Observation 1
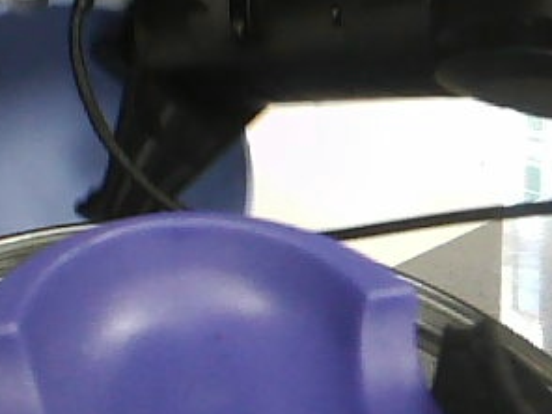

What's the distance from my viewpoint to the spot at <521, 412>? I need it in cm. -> Around 10.1 centimetres.
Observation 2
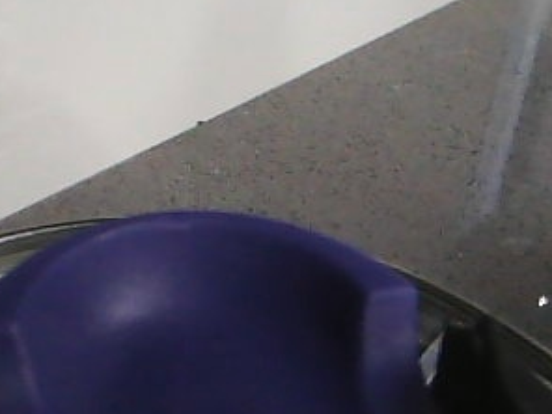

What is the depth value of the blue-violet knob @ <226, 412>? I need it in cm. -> Around 11.0 centimetres.
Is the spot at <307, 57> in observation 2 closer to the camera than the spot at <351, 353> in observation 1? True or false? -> False.
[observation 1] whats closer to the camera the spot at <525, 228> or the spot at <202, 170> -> The spot at <202, 170>.
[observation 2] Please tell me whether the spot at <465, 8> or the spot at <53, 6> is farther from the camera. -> The spot at <465, 8>.
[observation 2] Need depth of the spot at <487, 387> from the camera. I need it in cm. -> Around 11.2 centimetres.
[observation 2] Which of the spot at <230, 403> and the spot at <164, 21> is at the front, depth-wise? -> The spot at <230, 403>.
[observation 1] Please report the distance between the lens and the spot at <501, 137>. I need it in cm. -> Around 92.0 centimetres.
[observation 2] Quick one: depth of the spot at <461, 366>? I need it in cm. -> Around 11.5 centimetres.
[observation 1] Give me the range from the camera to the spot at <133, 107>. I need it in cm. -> Around 28.9 centimetres.
